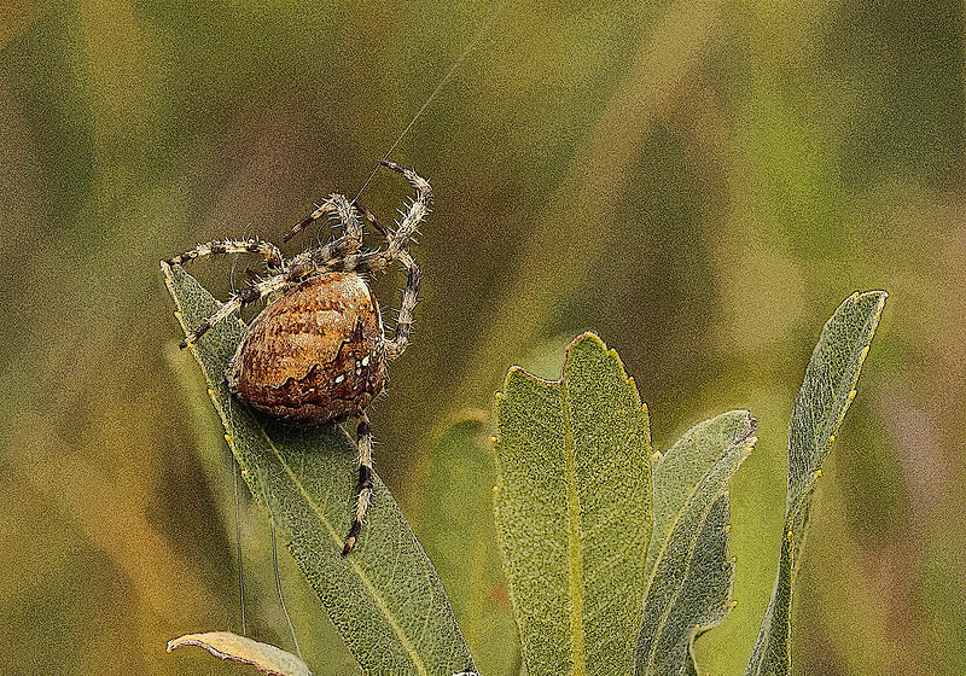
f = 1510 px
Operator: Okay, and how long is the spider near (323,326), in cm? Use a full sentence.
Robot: The longest visible dimension of the spider near (323,326) is 3.2 cm.
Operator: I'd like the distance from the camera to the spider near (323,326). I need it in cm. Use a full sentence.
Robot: In this image, the depth of the spider near (323,326) is roughly 12.0 cm.
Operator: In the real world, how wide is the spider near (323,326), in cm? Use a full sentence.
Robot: To grasp the spider near (323,326), the gripper must open about 2.0 cm.
